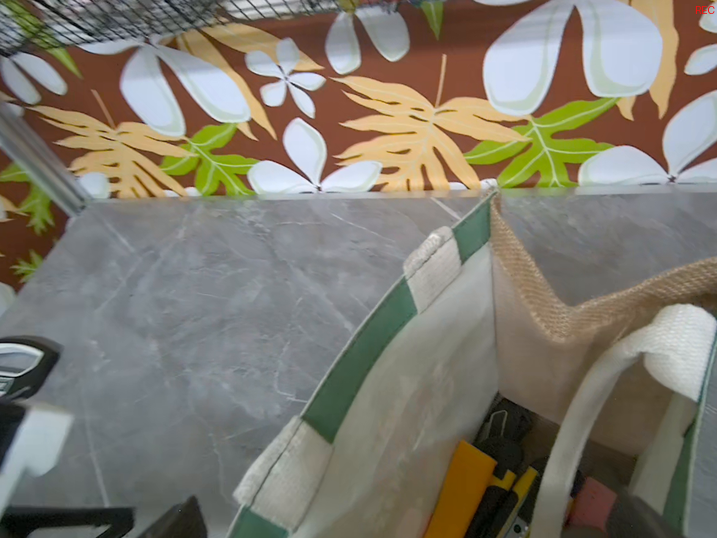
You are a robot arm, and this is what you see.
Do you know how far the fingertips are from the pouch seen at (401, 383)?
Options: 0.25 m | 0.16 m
0.16 m

